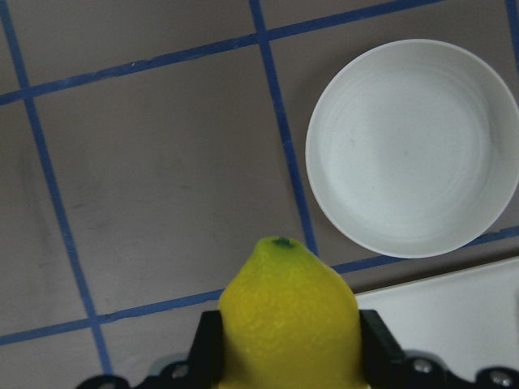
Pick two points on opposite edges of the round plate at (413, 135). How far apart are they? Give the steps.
Physical size ≈ 19.7 cm
Edge pixels: (412, 40), (412, 257)
Size in pixels = 257 − 40 = 217 px
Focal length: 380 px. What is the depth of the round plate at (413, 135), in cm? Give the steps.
Depth = focal length × physical size / size in pixels = 380 × 19.7 / 217 = 34.5 cm
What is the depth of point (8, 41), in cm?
36.1
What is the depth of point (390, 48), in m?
0.33
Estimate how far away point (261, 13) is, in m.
0.35
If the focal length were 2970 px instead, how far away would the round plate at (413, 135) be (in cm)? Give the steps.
Depth = focal length × physical size / size in pixels = 2970 × 19.7 / 217 = 269.6 cm
